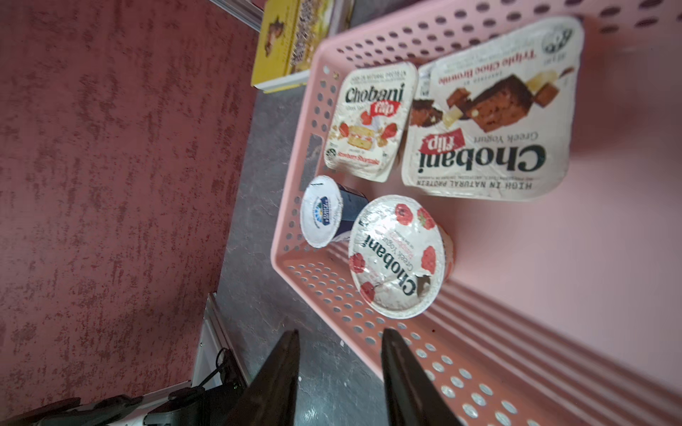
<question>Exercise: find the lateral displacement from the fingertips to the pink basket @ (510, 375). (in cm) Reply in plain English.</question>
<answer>To be in line with the pink basket @ (510, 375), the fingertips should slide 13.0cm to the right.</answer>
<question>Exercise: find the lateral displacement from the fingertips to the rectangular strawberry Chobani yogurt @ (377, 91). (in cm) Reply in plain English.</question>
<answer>To be in line with the rectangular strawberry Chobani yogurt @ (377, 91), the fingertips should slide 4.1cm to the right.</answer>
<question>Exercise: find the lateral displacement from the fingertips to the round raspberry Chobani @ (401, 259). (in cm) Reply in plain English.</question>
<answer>To be in line with the round raspberry Chobani @ (401, 259), the fingertips should slide 5.4cm to the right.</answer>
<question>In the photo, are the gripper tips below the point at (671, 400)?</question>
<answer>No.</answer>
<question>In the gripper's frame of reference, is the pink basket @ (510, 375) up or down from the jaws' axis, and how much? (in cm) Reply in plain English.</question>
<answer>The TCP, moving up or down in the end effector's frame to center on the pink basket @ (510, 375), needs to go 9.7cm down.</answer>
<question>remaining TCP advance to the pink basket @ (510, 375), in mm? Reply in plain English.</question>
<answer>Measured along the approach axis, the fingertips are short of the pink basket @ (510, 375) by 47mm.</answer>
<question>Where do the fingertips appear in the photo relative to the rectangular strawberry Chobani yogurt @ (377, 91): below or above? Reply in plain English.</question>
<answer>The fingertips appear below the rectangular strawberry Chobani yogurt @ (377, 91) in the photo.</answer>
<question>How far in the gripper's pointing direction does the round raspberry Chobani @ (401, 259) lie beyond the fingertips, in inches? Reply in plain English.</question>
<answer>The remaining forward travel before the fingers are even with the round raspberry Chobani @ (401, 259) is 4.0in.</answer>
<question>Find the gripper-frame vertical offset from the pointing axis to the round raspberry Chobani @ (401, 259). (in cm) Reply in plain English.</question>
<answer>For the arm to point straight at the round raspberry Chobani @ (401, 259), its up/down shift in gripper coordinates is 4.0cm down.</answer>
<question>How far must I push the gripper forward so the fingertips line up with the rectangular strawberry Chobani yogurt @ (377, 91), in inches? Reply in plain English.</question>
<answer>Along where the gripper points, the separation between its tips and the rectangular strawberry Chobani yogurt @ (377, 91) is 8.4in.</answer>
